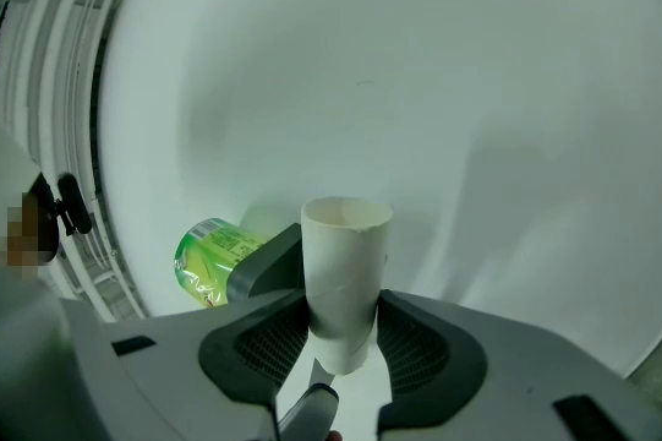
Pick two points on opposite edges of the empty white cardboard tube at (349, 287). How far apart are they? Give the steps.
Actual span ≈ 3.5 cm
Endpoints: (304, 282), (380, 291)
Span in pixels = √((380 − 304)² + (291 − 282)²) = 77 px
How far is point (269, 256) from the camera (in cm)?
12.3
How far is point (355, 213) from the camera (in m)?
0.09
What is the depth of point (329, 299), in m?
0.08
